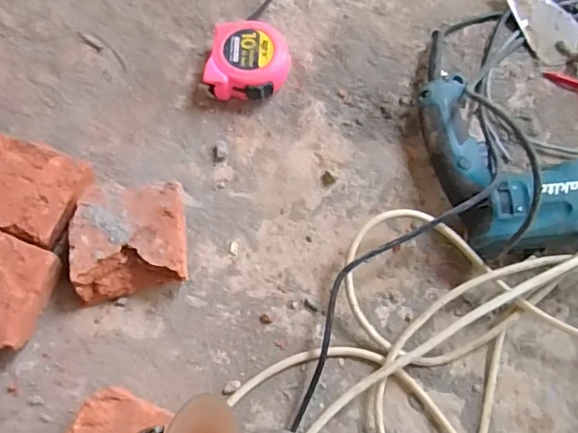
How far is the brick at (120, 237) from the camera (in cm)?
59.6
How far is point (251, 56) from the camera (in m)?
0.645
